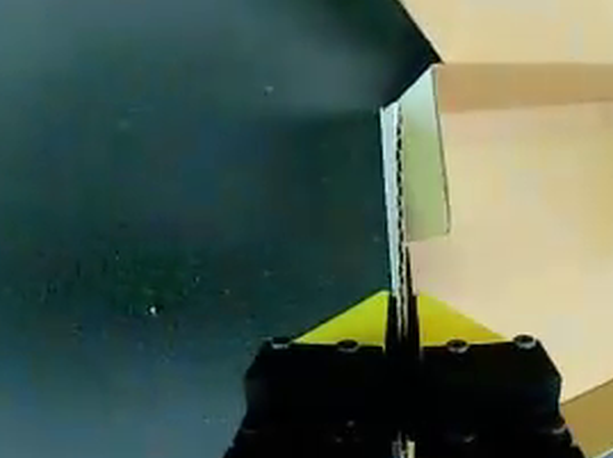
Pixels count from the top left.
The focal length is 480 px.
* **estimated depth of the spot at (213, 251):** 15.9 centimetres
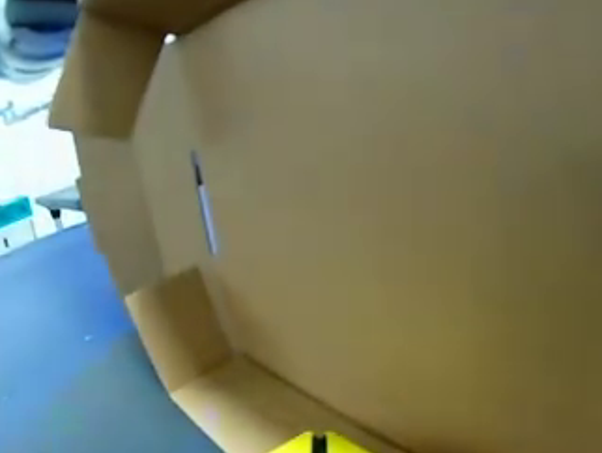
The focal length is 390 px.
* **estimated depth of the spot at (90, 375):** 16.5 centimetres
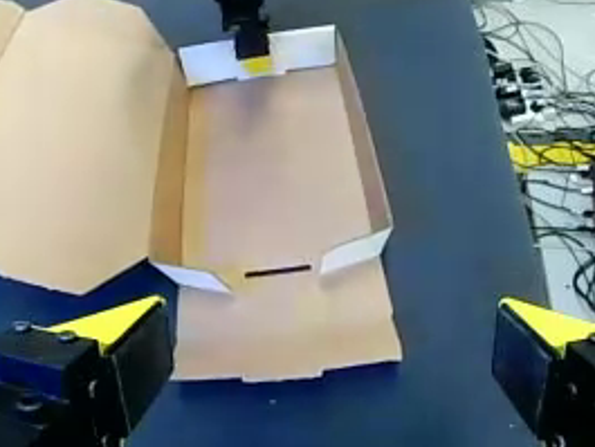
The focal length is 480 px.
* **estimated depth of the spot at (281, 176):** 34.9 centimetres
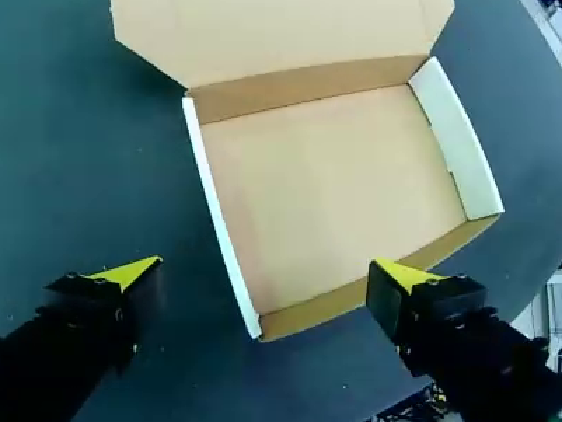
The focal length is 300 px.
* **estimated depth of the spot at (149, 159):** 18.2 centimetres
